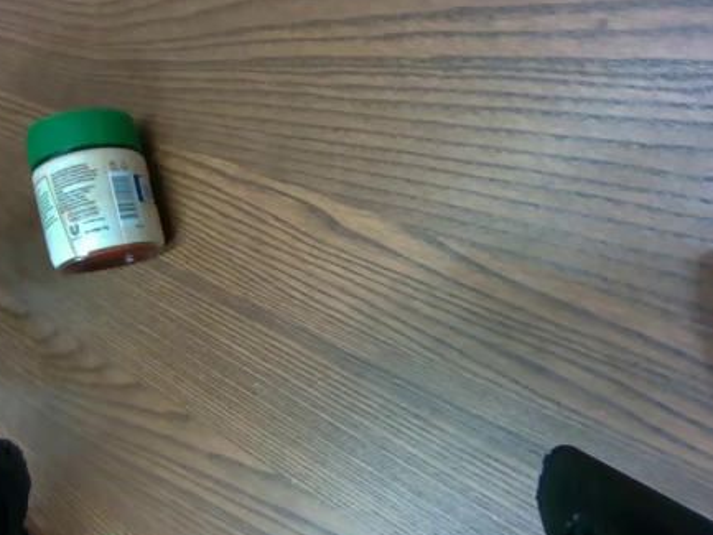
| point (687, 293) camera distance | 22.3cm |
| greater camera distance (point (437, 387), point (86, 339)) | Point (86, 339) |
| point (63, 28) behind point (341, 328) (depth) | 7.0cm |
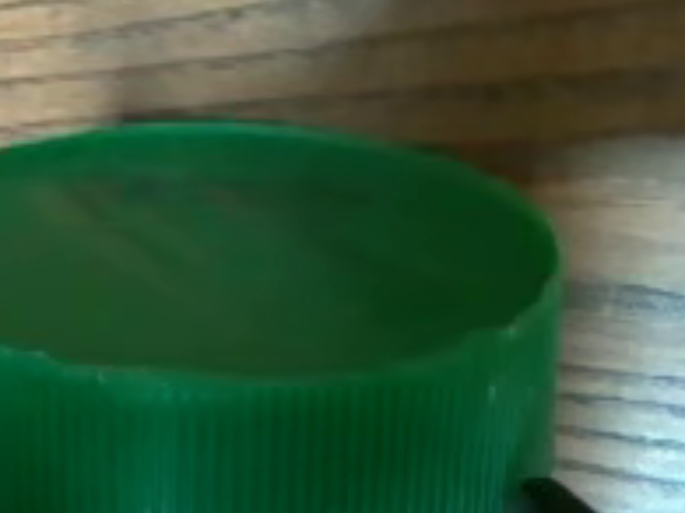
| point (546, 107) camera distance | 13.2cm |
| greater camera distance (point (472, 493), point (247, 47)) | Point (247, 47) |
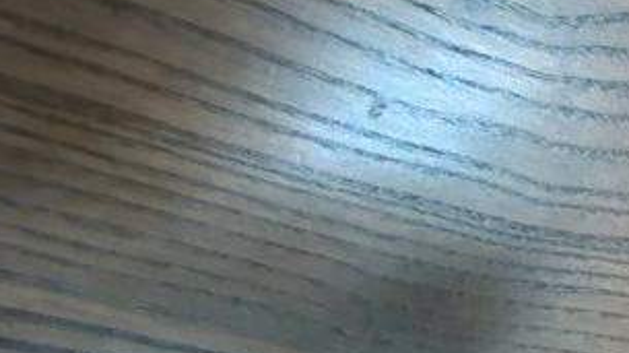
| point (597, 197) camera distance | 15.5cm |
